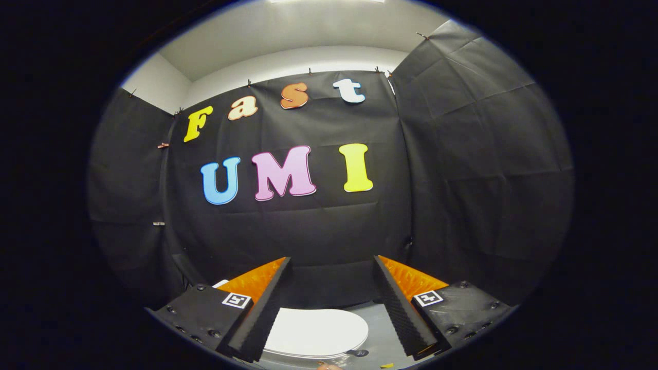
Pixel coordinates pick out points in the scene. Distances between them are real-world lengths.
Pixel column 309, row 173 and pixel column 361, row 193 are thirty-two centimetres apart.
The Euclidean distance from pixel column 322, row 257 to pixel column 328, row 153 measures seventy-two centimetres.
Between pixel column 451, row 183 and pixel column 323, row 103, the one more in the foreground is pixel column 451, row 183.
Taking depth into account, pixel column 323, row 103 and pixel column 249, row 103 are fifty-three centimetres apart.
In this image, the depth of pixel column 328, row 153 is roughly ninety-three centimetres.
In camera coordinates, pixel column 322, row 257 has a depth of ninety-three centimetres.
